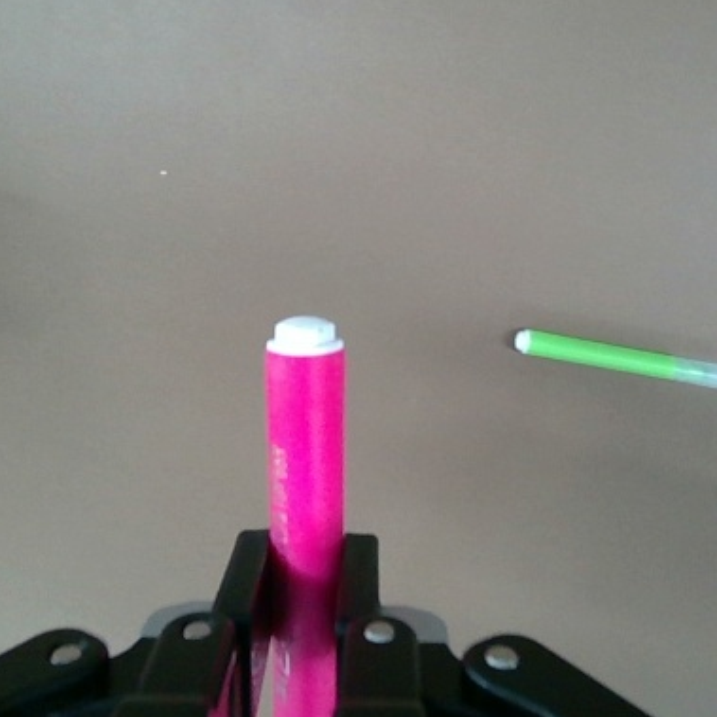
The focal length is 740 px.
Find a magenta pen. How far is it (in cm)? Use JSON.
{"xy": [307, 347], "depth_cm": 14.2}
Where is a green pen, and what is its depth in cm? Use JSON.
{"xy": [534, 343], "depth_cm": 45.8}
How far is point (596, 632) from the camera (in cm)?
51.0
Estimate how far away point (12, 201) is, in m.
0.469
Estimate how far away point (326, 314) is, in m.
0.472
